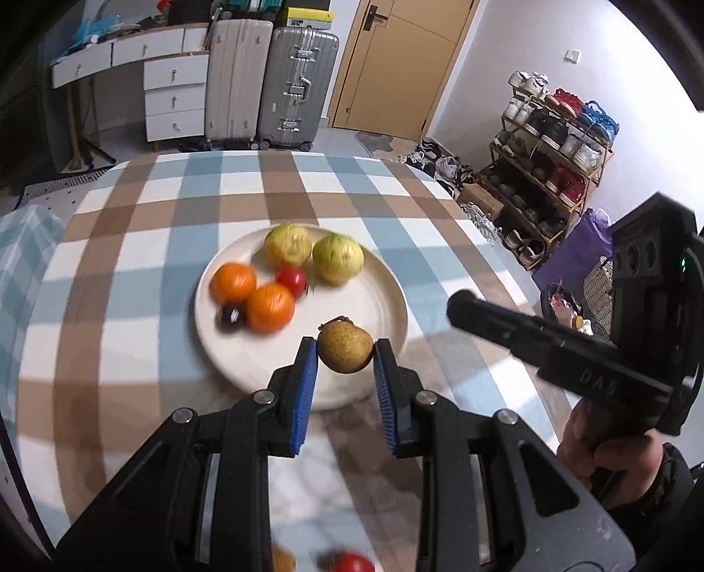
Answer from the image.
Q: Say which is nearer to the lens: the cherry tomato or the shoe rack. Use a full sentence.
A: Comparing the cherry tomato and the shoe rack, the smaller distance from the camera belongs to the cherry tomato.
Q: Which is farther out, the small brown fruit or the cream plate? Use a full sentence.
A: Between the small brown fruit and the cream plate, the object deeper in the scene is the cream plate.
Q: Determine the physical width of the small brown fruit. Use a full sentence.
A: Edge to edge, the small brown fruit spans 3 cm.
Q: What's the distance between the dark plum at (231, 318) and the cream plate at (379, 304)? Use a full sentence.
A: The distance of the dark plum from the cream plate is about 15 cm.
